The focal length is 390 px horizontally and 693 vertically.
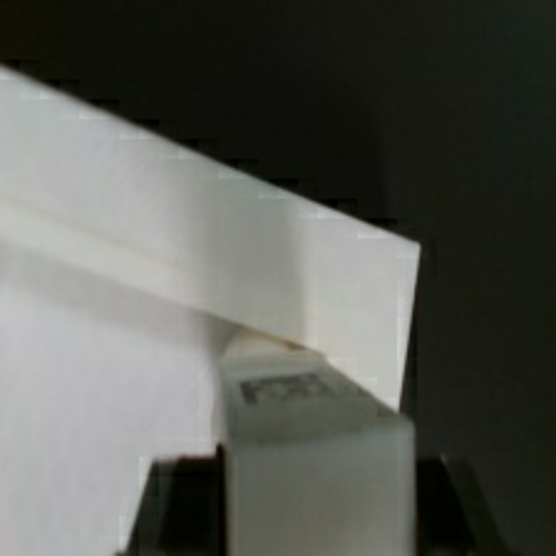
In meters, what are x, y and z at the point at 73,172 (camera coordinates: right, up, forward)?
(-0.063, 0.017, 0.118)

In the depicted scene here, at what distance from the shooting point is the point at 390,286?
13.1cm

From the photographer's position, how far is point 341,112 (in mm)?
153

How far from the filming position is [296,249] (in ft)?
0.415

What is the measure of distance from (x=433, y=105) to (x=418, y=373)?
6.1 cm

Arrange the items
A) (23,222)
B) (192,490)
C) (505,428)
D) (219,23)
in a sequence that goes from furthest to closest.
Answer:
(505,428), (219,23), (23,222), (192,490)

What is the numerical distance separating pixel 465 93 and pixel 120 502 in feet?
0.537

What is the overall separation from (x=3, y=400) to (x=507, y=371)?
201 millimetres

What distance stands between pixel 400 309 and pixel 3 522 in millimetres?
156

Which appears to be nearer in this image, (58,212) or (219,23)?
(58,212)

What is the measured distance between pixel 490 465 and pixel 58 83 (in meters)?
0.193

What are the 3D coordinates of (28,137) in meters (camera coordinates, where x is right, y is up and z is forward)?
(-0.075, 0.023, 0.116)

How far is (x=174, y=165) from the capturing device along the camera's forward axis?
0.396 ft

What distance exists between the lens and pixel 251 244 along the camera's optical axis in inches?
4.92

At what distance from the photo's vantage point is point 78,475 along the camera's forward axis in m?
0.152

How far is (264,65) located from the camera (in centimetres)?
14.9

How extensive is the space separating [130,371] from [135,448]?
0.017m

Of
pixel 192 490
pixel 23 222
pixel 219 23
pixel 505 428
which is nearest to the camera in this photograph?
pixel 192 490

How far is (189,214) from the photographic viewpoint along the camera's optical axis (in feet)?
0.402

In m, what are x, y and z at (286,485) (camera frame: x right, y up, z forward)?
(0.001, -0.020, 0.065)

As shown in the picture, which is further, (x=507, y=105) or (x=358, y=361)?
(x=507, y=105)

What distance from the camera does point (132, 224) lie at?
121 millimetres

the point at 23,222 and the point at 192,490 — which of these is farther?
the point at 23,222
